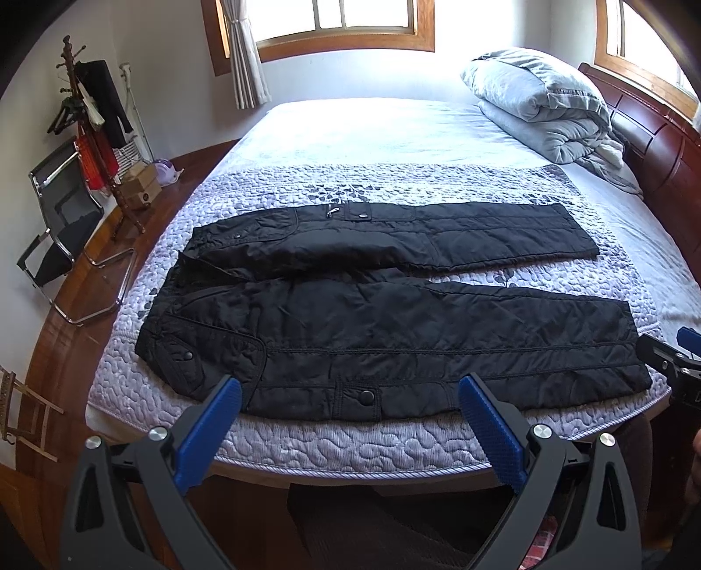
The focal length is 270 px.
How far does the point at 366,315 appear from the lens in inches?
15.04

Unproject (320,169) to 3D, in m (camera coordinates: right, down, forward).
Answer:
(-0.085, -0.383, 0.734)

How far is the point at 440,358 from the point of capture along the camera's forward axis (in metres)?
0.346

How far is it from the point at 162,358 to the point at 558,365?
2.018 ft

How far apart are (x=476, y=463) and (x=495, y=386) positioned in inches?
4.19

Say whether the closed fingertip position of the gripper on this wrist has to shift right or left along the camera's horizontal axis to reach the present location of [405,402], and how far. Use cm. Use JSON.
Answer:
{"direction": "right", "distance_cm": 7.0}

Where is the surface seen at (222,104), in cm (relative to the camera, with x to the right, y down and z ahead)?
(-105.5, -162.1, 163.8)

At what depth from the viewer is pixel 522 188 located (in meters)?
0.632

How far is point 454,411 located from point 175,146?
2875 mm

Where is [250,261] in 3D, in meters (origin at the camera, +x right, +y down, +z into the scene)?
(-0.169, -0.064, 0.442)

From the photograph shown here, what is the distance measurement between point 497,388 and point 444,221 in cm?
34.1

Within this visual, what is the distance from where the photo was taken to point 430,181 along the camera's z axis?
0.665m

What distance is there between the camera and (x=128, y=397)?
32.5 centimetres

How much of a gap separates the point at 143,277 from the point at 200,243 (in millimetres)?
189

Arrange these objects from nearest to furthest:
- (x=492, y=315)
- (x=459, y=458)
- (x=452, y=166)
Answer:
1. (x=459, y=458)
2. (x=492, y=315)
3. (x=452, y=166)

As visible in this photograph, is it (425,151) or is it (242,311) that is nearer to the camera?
(242,311)

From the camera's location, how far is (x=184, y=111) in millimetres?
1609

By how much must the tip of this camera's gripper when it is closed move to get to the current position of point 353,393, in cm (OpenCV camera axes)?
(0.5, 8.3, 19.2)

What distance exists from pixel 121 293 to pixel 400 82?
7.899 feet

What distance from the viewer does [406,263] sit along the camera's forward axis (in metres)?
0.428

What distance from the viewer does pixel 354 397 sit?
31.9 centimetres

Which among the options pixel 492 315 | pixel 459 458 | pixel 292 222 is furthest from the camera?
pixel 292 222

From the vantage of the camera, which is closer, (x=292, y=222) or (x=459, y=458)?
(x=459, y=458)

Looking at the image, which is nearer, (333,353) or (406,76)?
(333,353)

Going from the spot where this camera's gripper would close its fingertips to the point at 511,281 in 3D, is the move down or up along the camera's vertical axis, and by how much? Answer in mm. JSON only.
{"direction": "up", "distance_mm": 66}

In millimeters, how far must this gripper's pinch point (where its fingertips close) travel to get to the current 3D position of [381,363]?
224

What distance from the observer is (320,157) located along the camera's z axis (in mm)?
805
